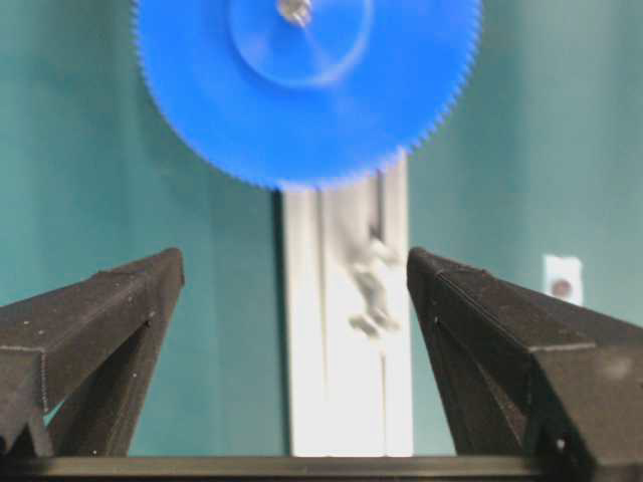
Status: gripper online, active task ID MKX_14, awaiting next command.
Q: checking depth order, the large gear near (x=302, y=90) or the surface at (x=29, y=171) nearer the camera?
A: The large gear near (x=302, y=90) is the nearer one.
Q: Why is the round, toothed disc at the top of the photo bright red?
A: The round, toothed disc is not red; it is blue.
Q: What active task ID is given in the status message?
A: The active task ID is MKX_14.
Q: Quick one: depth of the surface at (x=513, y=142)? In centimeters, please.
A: Maybe 32.7 centimeters.
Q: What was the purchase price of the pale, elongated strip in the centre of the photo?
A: The purchase price of the strip cannot be determined from the photo.
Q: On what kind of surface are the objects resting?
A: A flat, teal-green surface.
